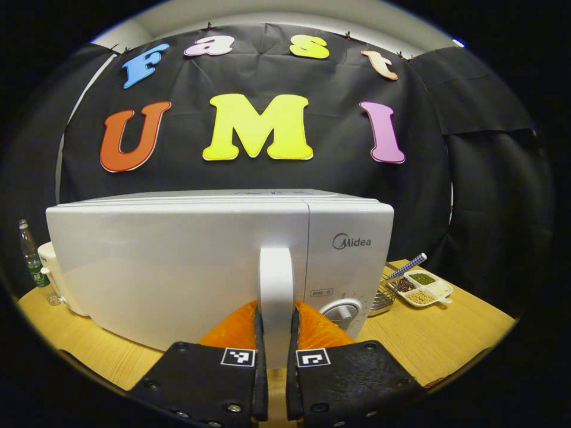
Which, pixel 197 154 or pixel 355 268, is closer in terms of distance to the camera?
pixel 355 268

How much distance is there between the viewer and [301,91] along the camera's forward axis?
556 mm

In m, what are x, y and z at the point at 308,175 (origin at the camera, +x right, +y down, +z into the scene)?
(0.072, -0.137, 0.584)

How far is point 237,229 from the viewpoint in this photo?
0.377 feet

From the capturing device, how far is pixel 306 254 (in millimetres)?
123

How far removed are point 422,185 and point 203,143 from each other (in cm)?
80.3

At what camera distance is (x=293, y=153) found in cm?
57.2

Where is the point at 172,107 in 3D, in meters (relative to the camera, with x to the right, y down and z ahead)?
(-0.385, -0.422, 0.469)

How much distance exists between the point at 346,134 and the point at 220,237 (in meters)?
0.63

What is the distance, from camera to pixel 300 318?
0.10 metres

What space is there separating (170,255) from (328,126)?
0.64 m

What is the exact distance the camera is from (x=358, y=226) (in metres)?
0.12

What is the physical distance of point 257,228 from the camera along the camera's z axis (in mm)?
116

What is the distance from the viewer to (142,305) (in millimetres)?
113

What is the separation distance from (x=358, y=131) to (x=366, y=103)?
0.514 ft

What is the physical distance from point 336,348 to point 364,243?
0.08m

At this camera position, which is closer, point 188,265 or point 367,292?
point 188,265

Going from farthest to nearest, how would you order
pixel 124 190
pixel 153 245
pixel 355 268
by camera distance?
pixel 124 190, pixel 355 268, pixel 153 245

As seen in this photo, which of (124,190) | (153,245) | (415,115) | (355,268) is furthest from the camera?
(415,115)

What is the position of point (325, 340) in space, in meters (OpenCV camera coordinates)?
(0.022, 0.078, 0.080)

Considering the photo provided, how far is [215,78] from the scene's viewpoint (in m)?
0.49

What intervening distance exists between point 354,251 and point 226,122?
1.927 ft

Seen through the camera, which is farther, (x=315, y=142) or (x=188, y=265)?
(x=315, y=142)
